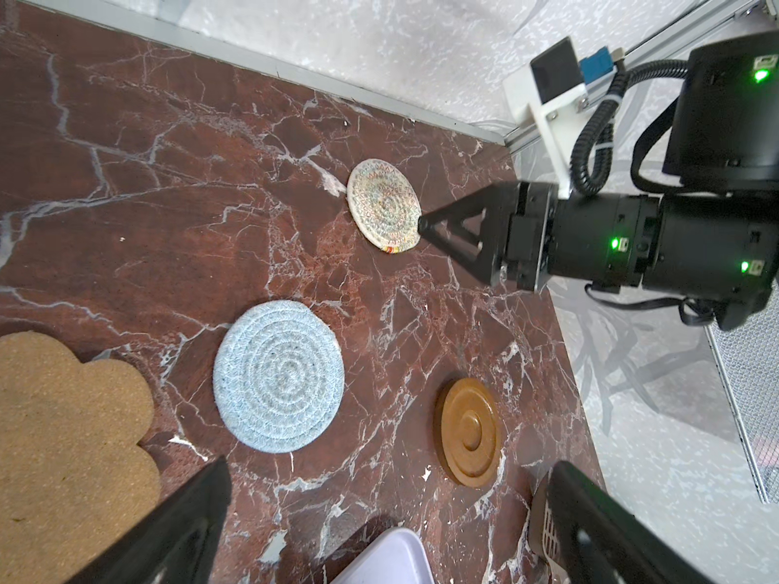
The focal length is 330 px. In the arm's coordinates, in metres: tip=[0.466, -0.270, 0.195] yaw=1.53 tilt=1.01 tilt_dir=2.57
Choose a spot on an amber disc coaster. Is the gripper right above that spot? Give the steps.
Amber disc coaster: at (466, 412)
Where the gripper would land: (218, 450)
Gap right in the image: about 0.262 m
Gap up in the image: about 0.026 m
Image right, in the arm's axes = (cos(yaw), sin(yaw)) = (cos(1.53), sin(1.53)) = (0.041, 0.999)
Image up, in the arm's axes = (-sin(yaw), cos(yaw)) = (-0.999, 0.041)
Move = gap right * image right + gap up * image up = 0.262 * (0.041, 0.999) + 0.026 * (-0.999, 0.041) = (-0.015, 0.263) m
Goal = tip + move = (0.466, -0.270) + (-0.015, 0.263) = (0.451, -0.007) m
Length of the move = sqrt((-0.015)^2 + 0.263^2) = 0.263 m
Lined up (within 0.02 m)? 0.263 >= 0.02, so no
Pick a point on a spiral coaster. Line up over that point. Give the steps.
Spiral coaster: at (277, 363)
Where the gripper would land: (218, 450)
Gap right in the image: about 0.032 m
Gap up in the image: about 0.056 m
Image right, in the arm's axes = (cos(yaw), sin(yaw)) = (cos(1.53), sin(1.53)) = (0.041, 0.999)
Image up, in the arm's axes = (-sin(yaw), cos(yaw)) = (-0.999, 0.041)
Move = gap right * image right + gap up * image up = 0.032 * (0.041, 0.999) + 0.056 * (-0.999, 0.041) = (-0.055, 0.034) m
Goal = tip + move = (0.466, -0.270) + (-0.055, 0.034) = (0.411, -0.236) m
Length of the move = sqrt((-0.055)^2 + 0.034^2) = 0.065 m
Lined up before the move (within 0.02 m)? 0.065 >= 0.02, so no
